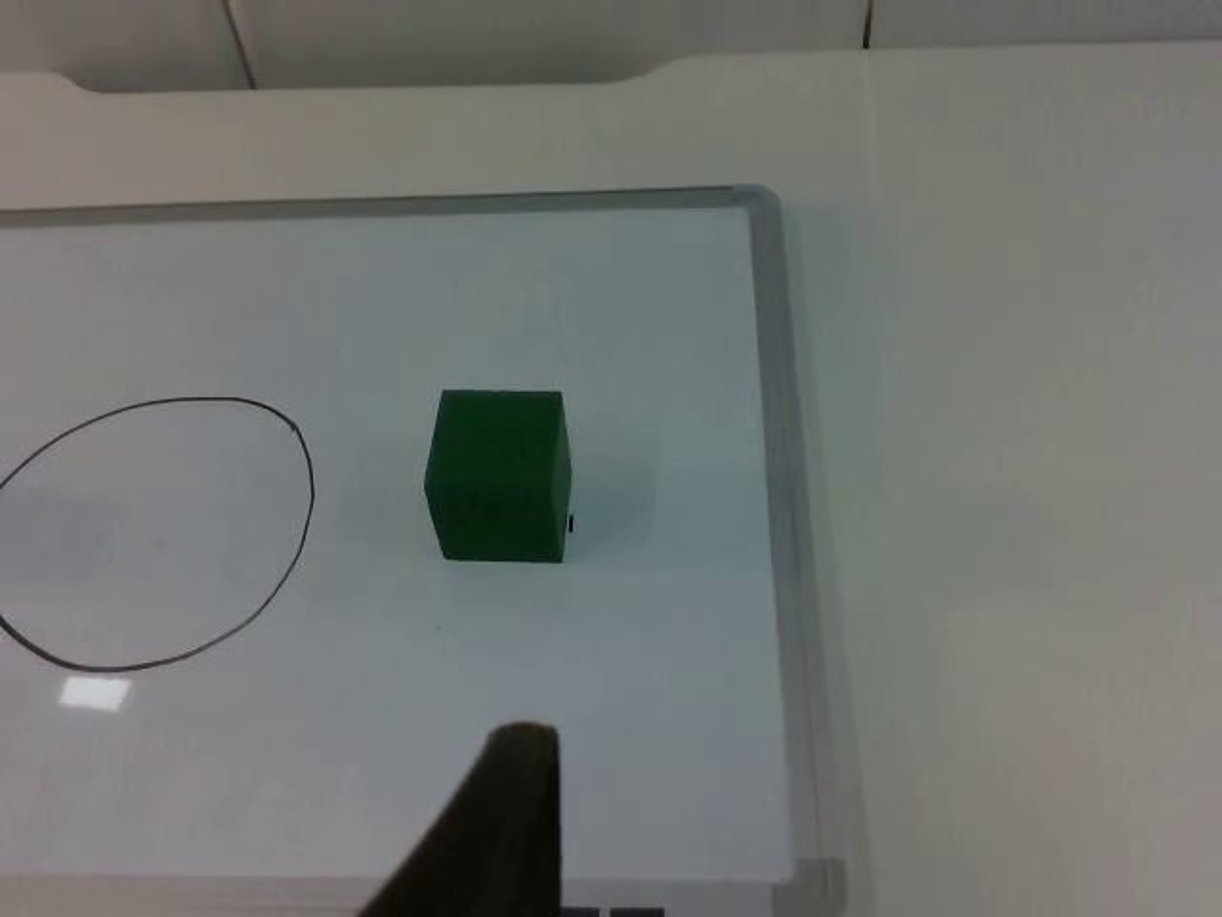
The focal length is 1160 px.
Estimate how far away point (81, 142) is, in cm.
69.7
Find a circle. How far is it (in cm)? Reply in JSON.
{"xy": [163, 537], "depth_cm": 49.0}
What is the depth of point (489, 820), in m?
0.10
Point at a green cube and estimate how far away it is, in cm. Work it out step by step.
Pixel: (501, 476)
Opposite edges: (496, 559), (500, 389)
Span in pixels = √((500 − 496)² + (559 − 389)²) = 170 px
Real span ≈ 6.8 cm
Distance from the camera = focal length × real span ÷ span in pixels = 1160 × 6.8 ÷ 170 = 46.4 cm
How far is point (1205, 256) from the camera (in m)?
0.56
